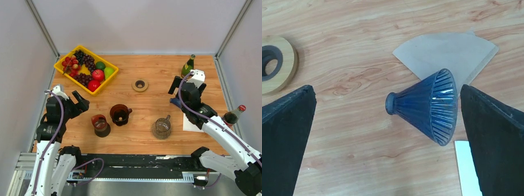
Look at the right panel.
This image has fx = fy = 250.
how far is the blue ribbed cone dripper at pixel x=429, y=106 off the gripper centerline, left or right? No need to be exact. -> right by 0.05 meters
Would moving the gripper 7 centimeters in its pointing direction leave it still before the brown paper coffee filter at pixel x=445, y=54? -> yes
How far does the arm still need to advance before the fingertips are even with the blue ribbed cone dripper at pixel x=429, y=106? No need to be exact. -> 0.06 meters
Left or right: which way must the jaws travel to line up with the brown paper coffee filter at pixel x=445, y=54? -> right
